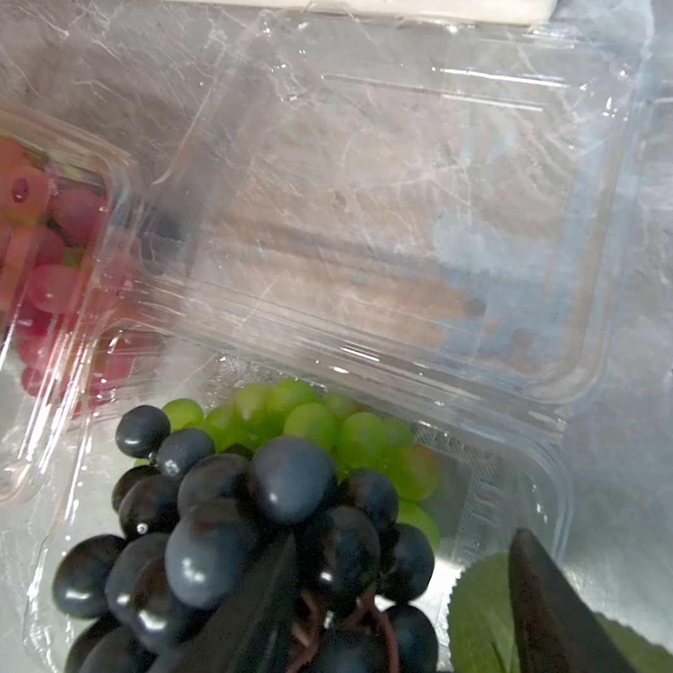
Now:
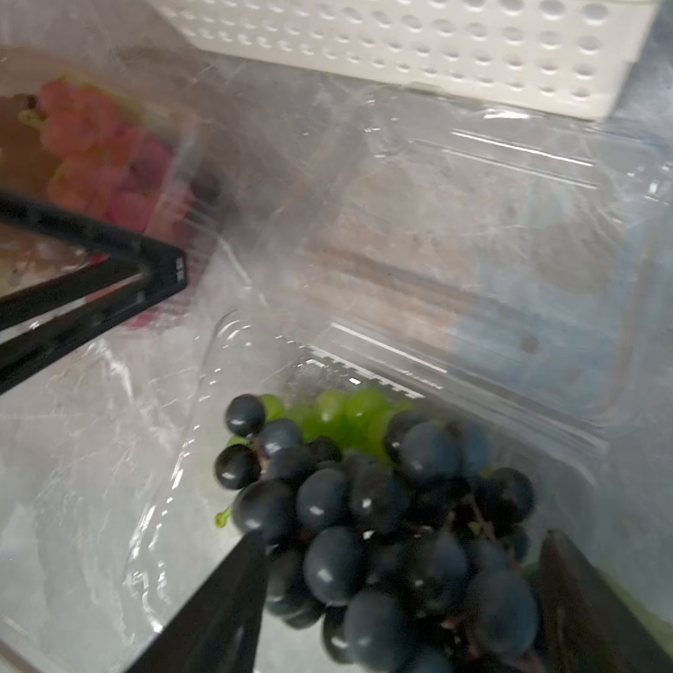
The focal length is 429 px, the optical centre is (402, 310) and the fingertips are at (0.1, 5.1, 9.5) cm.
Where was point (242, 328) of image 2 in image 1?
[151, 325]
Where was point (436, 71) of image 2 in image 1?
out of view
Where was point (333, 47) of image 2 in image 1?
out of view
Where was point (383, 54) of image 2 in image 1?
out of view
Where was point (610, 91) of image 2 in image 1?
out of view
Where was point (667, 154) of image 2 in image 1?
[624, 56]
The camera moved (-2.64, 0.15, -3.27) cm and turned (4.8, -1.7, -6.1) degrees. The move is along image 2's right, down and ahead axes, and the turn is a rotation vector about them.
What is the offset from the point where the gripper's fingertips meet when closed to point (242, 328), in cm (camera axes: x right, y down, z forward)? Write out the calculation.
Match in image 1: (151, 325)
Lens distortion: small
Corrected for the turn = (151, 325) rotated by (-4.8, 1.7, 6.1) degrees = (165, 335)
Disparity in x = 165 - 242 = -77 px
Pixels from centre = 165 - 402 = -237 px
Depth = (focal length * move right - pixels from centre * move ahead) / disparity = (429 * (-2.64) - (-237) * (-3.27)) / (-77) = (-1132.56 - 774.99) / (-77) = -1907.55 / (-77) = 24.8 cm
Right of the camera = (x - centre x) * depth / focal length = (242 - 402) * 24.8 / 429 = -9.2 cm
Down from the camera = (y - centre y) * depth / focal length = (328 - 310) * 24.8 / 429 = 1.0 cm
From the fingertips = (right, down, depth) - fingertips = (-9.2, 1.0, 24.8) - (0.1, 5.1, 9.5) = (-9.3, -4.1, 15.3) cm
Between the fingers? no
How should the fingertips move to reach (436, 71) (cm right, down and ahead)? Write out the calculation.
Match in image 1: out of view, so can't triangulate
Depth by eye: about 22.0 cm
Right of the camera: about 1.8 cm
Down from the camera: about -11.5 cm
From the fingertips = (right, down, depth) - fingertips = (1.8, -11.5, 22.0) - (0.1, 5.1, 9.5) = (1.7, -16.6, 12.5) cm
Between the fingers? no
